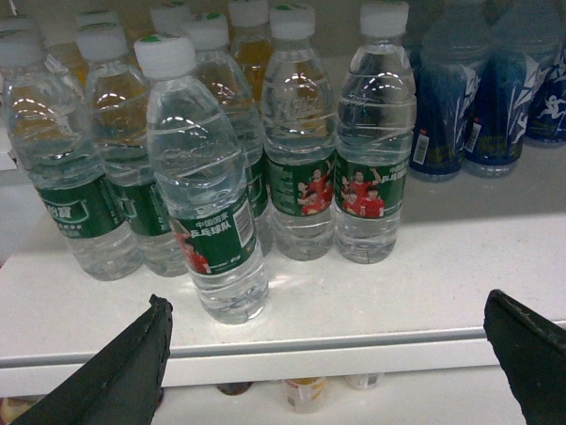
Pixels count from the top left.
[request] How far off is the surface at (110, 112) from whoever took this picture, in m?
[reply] 0.277 metres.
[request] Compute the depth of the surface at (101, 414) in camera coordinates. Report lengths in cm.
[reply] 6.8 centimetres.
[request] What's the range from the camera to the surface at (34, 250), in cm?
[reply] 42.2 centimetres.
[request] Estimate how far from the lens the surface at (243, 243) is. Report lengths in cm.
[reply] 27.5 centimetres.
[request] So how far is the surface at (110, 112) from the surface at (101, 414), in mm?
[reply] 254 millimetres.
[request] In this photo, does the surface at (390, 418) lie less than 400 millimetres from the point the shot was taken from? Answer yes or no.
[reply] No.
